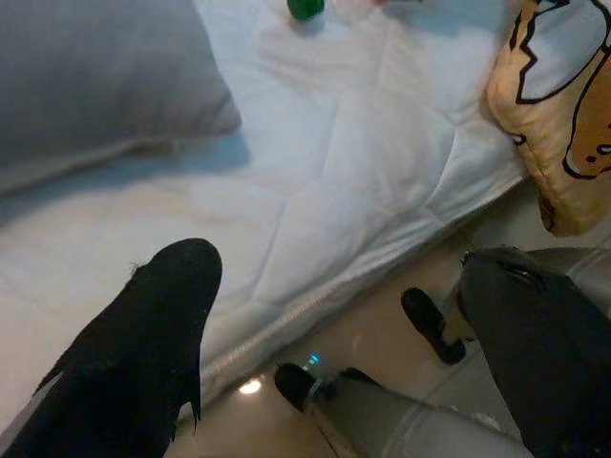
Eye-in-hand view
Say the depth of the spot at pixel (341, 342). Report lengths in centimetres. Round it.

84 cm.

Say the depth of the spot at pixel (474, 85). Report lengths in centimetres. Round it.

37 cm.

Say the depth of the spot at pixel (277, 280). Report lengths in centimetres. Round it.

31 cm.

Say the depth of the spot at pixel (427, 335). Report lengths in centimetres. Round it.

85 cm.

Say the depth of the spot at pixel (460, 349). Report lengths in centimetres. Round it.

84 cm.

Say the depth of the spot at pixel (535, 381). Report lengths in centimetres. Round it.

7 cm.

